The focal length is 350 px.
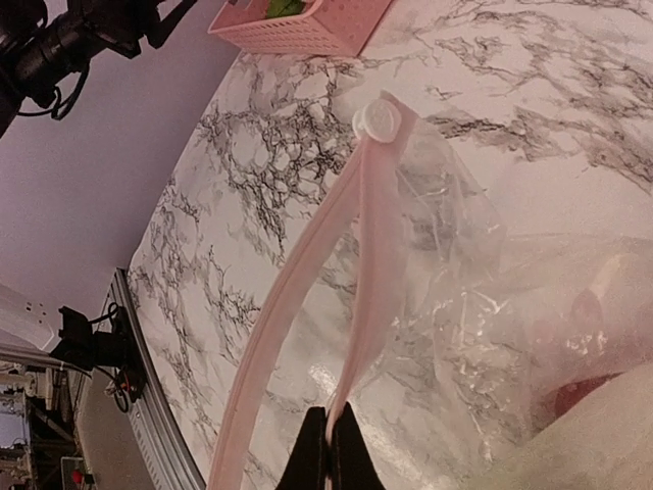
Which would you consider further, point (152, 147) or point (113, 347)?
point (152, 147)

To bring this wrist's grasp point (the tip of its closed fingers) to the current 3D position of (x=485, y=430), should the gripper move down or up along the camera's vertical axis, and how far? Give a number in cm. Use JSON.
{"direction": "down", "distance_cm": 6.7}

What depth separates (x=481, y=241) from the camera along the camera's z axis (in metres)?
0.220

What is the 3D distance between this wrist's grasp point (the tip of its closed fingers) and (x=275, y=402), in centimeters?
23.5

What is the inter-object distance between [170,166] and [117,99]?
176 millimetres

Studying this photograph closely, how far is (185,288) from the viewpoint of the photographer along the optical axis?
462 mm

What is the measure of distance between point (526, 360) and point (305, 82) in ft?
1.218

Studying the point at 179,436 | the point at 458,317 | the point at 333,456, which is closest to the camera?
the point at 333,456

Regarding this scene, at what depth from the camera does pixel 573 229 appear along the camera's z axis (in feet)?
0.589

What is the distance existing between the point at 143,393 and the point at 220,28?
1.973 ft

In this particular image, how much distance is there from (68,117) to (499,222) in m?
0.671

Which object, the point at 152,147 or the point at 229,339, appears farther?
the point at 152,147

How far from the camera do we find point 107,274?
686 mm

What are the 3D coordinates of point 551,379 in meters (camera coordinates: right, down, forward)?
(0.139, 0.081, 0.167)

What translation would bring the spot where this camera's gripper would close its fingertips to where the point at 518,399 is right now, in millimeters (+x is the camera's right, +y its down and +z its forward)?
(122, 45, 84)

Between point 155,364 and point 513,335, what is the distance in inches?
19.16

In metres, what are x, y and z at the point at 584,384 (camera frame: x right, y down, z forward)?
(0.154, 0.082, 0.152)

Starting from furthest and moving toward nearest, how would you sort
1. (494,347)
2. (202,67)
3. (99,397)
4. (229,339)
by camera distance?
(99,397) > (202,67) > (229,339) > (494,347)

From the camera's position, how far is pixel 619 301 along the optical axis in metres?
0.151

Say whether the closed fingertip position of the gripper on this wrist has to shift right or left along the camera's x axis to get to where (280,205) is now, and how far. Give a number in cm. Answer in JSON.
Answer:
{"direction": "left", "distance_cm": 4.1}

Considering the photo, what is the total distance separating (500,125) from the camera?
22.7cm

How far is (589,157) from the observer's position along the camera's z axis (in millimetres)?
179

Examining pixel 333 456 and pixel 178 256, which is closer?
pixel 333 456

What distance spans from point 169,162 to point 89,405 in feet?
2.089

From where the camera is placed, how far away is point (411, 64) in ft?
0.972

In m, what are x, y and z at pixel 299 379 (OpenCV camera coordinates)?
(-0.016, 0.119, 0.292)

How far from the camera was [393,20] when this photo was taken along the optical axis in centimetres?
32.6
